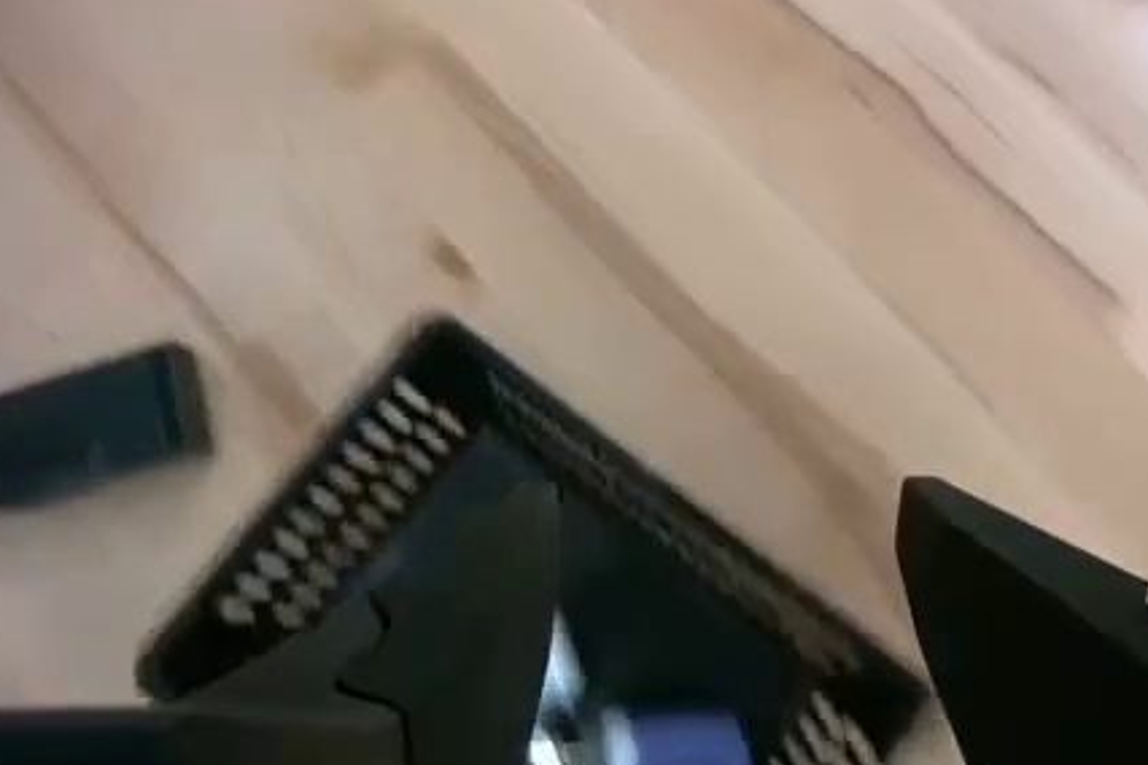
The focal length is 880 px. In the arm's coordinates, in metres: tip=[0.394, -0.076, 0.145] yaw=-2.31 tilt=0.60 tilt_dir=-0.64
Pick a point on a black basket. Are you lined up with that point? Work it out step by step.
Black basket: pixel (699, 628)
Spot straight below the gripper: (742, 569)
Error right in the picture: about -0.012 m
Error up in the picture: about -0.016 m
Picture right, in the arm's axes = (cos(yaw), sin(yaw)) = (cos(-2.31), sin(-2.31)) = (-0.674, -0.739)
Picture up, in the arm's axes = (-sin(yaw), cos(yaw)) = (0.739, -0.674)
Move = error right * picture right + error up * picture up = -0.012 * (-0.674, -0.739) + (-0.016) * (0.739, -0.674) = (-0.004, 0.020) m
New position = tip + move = (0.394, -0.076) + (-0.004, 0.020) = (0.390, -0.056) m
Distance to move = sqrt((-0.004)^2 + 0.020^2) = 0.02040 m
Lined up (within 0.02 m)? 0.02040 >= 0.02, so no
